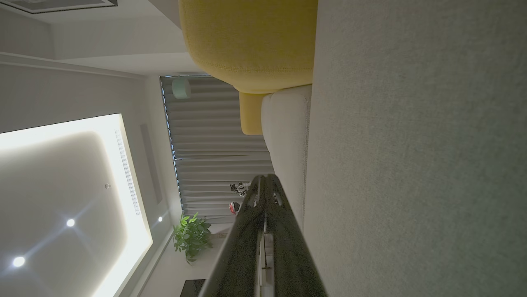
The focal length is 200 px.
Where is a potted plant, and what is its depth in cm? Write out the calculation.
Location: (191, 237)
Endpoints: (176, 251), (206, 221)
Size in the image = sqrt((206 - 176)^2 + (251 - 221)^2) = 42 px
Actual size ≈ 75.8 cm
Distance = focal length * actual size / size in the image = 200 * 75.8 / 42 = 361.0 cm
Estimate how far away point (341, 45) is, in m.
0.247
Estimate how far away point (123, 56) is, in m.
1.703
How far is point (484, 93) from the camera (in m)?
0.099
